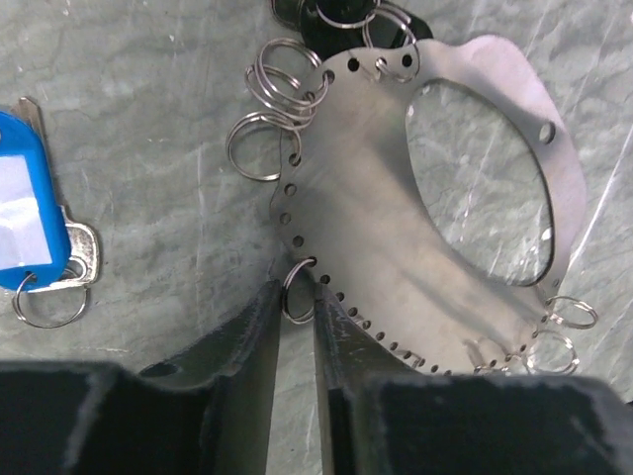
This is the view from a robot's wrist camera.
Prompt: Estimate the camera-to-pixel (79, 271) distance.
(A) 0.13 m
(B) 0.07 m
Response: A

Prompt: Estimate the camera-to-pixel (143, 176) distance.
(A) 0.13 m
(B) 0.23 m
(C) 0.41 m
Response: A

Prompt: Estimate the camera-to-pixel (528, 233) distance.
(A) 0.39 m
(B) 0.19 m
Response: B

